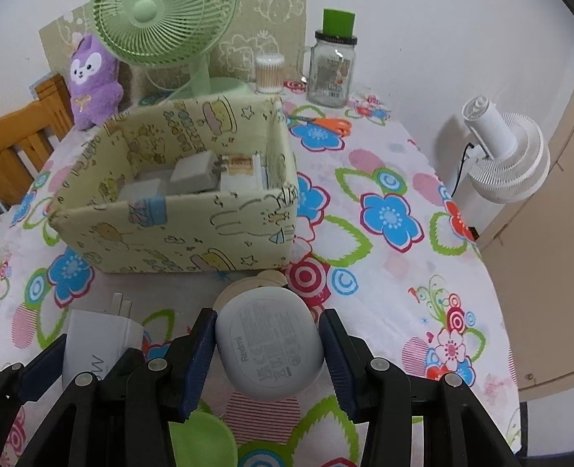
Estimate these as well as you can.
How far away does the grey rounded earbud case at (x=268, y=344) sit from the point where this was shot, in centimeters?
9.9 cm
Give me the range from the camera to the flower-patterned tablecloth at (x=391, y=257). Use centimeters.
25.0 cm
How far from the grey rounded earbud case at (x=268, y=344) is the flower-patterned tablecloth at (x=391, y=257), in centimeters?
19.2 cm
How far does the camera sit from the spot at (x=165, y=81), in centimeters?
45.4 cm
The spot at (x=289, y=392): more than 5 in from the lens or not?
no
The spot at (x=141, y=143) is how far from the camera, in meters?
0.256 m
